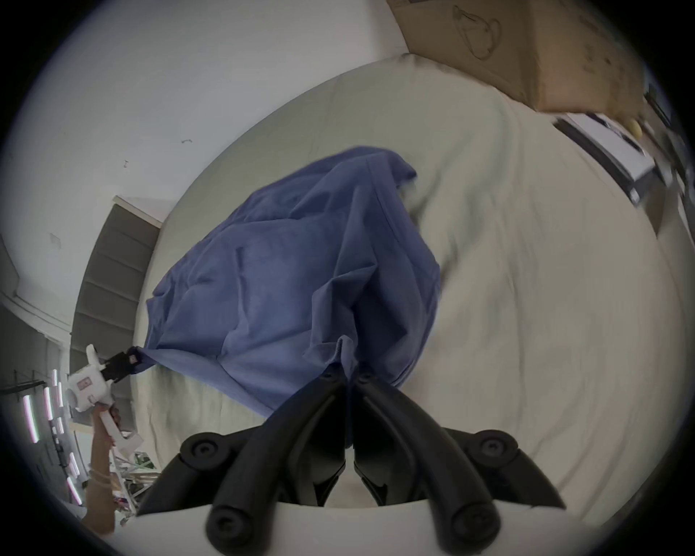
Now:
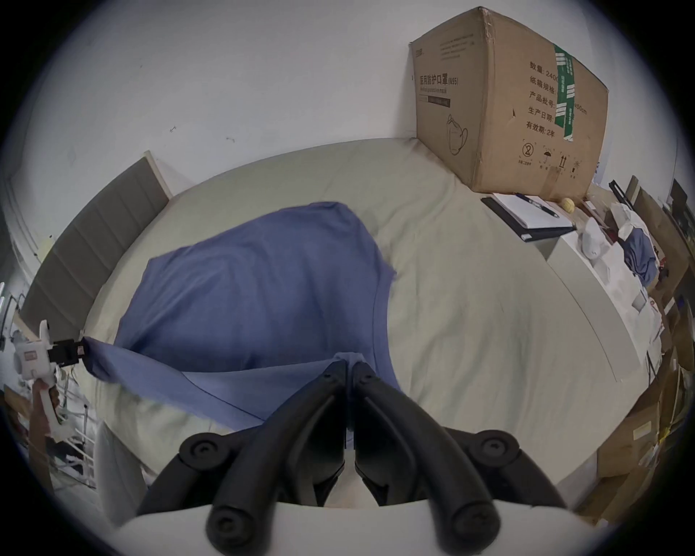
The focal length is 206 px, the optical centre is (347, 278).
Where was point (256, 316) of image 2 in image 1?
hidden
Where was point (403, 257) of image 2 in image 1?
[493, 295]
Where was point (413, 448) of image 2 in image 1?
on the gripper
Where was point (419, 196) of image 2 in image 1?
[467, 130]
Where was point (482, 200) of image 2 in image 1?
[557, 126]
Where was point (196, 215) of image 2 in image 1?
[176, 249]
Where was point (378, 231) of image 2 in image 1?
[424, 229]
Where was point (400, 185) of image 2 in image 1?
[426, 117]
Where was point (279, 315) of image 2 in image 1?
hidden
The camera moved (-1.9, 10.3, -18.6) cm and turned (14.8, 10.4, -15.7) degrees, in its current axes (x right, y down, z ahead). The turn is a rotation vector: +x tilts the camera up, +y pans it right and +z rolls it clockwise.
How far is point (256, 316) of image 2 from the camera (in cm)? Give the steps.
In image 1: hidden, so can't triangulate
Depth ≈ 27.7 cm
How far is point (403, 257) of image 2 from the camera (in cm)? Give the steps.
In image 1: (493, 295)
Lens distortion: too large to triangulate
Depth ≈ 31.5 cm
